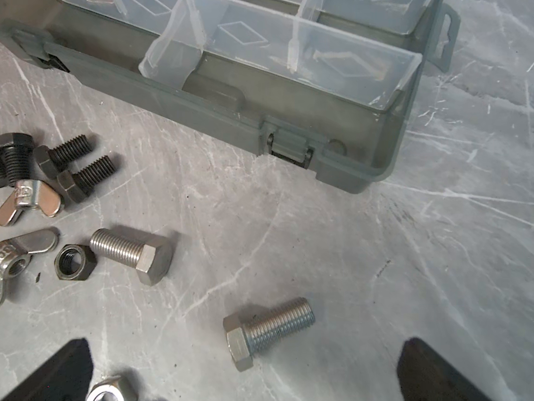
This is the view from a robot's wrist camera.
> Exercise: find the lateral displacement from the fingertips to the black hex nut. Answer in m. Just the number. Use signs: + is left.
+0.109
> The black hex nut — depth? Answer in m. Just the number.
0.208
